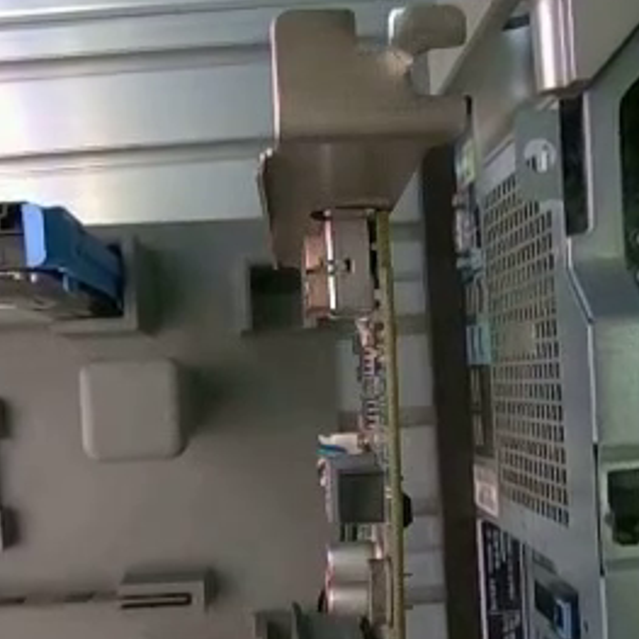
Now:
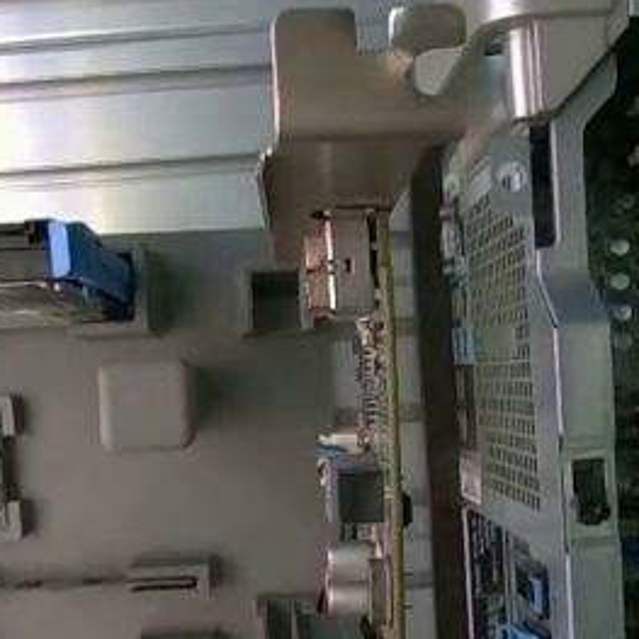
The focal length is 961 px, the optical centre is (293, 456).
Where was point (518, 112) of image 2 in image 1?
[547, 84]
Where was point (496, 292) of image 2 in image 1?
[517, 286]
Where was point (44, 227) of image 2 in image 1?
[18, 211]
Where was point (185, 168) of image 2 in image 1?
[180, 154]
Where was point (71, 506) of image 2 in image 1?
[56, 517]
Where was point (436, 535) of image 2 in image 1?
[447, 548]
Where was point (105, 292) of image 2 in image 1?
[90, 286]
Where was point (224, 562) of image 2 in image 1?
[220, 576]
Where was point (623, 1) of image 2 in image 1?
out of view
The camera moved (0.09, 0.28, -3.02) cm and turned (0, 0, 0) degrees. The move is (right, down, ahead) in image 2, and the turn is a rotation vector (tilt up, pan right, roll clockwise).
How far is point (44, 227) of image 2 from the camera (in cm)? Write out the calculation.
In image 1: (18, 211)
Lens distortion: small
Corrected for the turn = (18, 211) rotated by (0, 0, 0) degrees = (18, 211)
Disparity in x = 18 - 44 = -26 px
Pixels from centre = 18 - 293 = -275 px
Depth = (focal length × move right - pixels from centre × move ahead) / disparity = (961 × 0.09 - (-275) × (-3.02)) / (-26) = (86.49 - 830.5) / (-26) = -744.01 / (-26) = 28.6 cm
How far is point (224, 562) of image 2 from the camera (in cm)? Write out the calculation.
In image 1: (220, 576)
Lens distortion: small
Corrected for the turn = (220, 576) rotated by (0, 0, 0) degrees = (220, 576)
Disparity in y = 576 - 562 = 14 px
Pixels from centre = 576 - 456 = 120 px
Depth = (focal length × move down - pixels from centre × move ahead) / disparity = (961 × 0.28 - 120 × (-3.02)) / 14 = (269.08 - (-362.4)) / 14 = 631.48 / 14 = 45.1 cm
